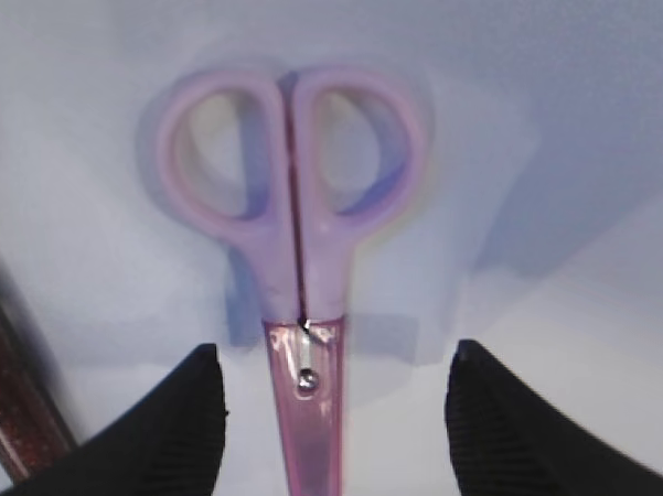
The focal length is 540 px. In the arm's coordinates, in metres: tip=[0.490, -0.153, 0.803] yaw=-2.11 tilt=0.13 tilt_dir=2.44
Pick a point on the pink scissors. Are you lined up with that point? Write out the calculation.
Pink scissors: at (301, 332)
Where the gripper would land: (333, 340)
Gap right in the image ~ -0.007 m
Gap up in the image ~ 0.003 m
Image right, in the arm's axes = (cos(yaw), sin(yaw)) = (cos(-2.11), sin(-2.11)) = (-0.513, -0.858)
Image up, in the arm's axes = (-sin(yaw), cos(yaw)) = (0.858, -0.513)
Move = gap right * image right + gap up * image up = -0.007 * (-0.513, -0.858) + 0.003 * (0.858, -0.513) = (0.006, 0.004) m
New position = tip + move = (0.490, -0.153) + (0.006, 0.004) = (0.496, -0.149) m
Length of the move = sqrt(0.006**2 + 0.004**2) = 0.007 m
Lined up (within 0.02 m)? 0.007 < 0.02, so yes
